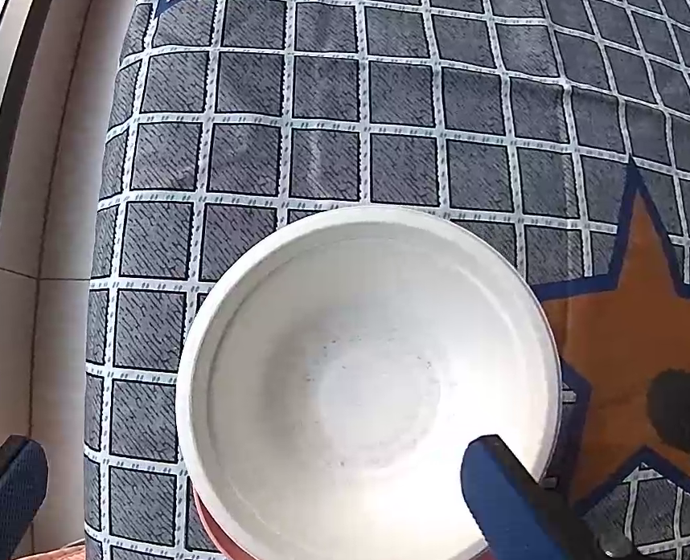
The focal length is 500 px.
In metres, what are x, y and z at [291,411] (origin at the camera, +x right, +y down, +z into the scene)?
(-0.021, 0.054, 0.198)

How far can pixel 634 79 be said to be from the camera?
0.274m

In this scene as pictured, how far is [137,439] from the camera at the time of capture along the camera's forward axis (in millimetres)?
220

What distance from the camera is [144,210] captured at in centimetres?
23.7

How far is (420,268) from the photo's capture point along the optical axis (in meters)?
0.191

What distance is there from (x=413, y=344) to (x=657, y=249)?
177 millimetres

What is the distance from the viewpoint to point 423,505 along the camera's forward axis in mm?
186

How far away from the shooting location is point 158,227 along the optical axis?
23.7 cm

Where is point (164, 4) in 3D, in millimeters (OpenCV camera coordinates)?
(-104, -174, 259)

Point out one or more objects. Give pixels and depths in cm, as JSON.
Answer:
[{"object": "table", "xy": [425, 32], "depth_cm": 26.6}, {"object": "white bowl", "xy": [362, 394], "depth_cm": 20.6}]

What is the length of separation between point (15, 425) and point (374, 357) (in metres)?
0.811

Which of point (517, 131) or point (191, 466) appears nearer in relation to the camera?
point (191, 466)

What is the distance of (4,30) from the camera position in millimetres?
687

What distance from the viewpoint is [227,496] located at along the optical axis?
0.166 meters

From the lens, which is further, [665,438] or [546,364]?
[665,438]

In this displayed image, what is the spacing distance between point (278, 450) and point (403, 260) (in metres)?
0.091

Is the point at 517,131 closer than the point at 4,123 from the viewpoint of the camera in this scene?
Yes

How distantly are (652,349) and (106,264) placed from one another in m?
0.313
